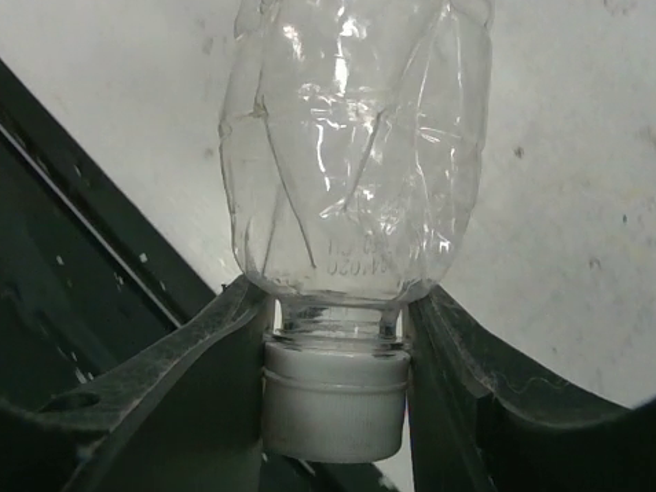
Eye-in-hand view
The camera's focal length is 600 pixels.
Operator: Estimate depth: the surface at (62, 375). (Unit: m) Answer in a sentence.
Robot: The camera is separated from the surface at (62, 375) by 0.395 m.
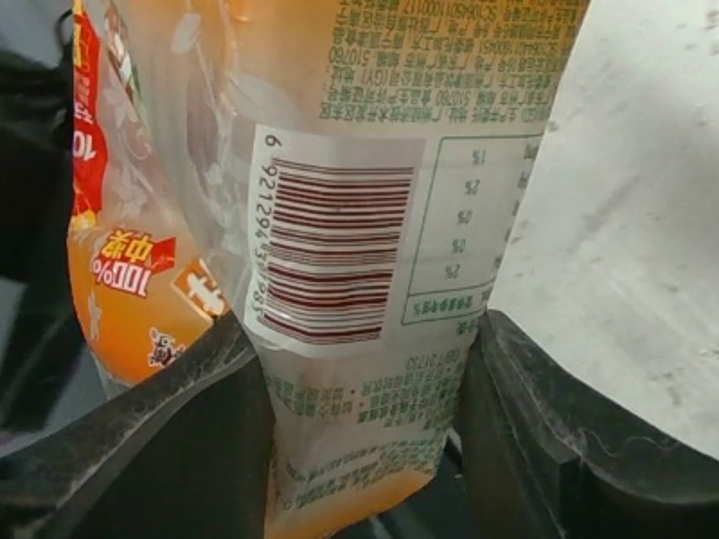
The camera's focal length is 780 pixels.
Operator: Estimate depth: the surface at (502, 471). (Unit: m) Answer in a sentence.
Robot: The camera is separated from the surface at (502, 471) by 0.094 m.
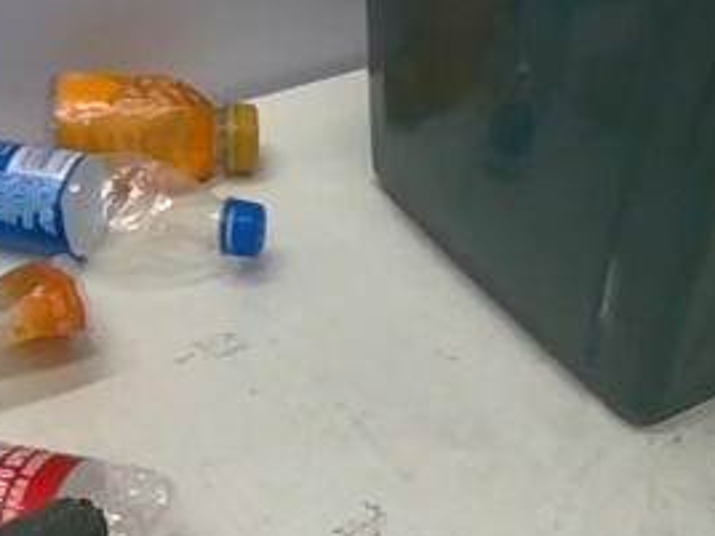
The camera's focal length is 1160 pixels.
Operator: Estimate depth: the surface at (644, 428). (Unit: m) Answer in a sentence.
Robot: The camera is separated from the surface at (644, 428) by 0.569 m.
